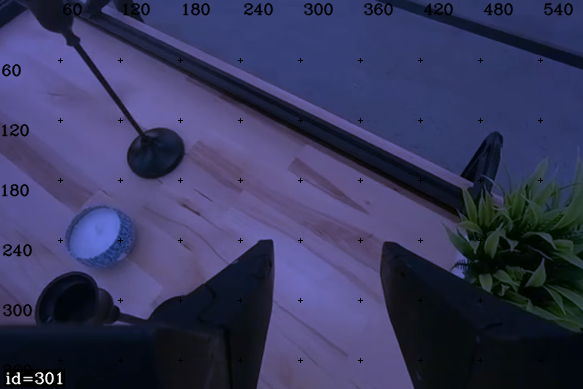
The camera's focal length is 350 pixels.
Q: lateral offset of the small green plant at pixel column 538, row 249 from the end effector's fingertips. Right 0.136 m.
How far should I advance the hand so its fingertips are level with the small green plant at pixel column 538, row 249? Approximately 0.090 m.
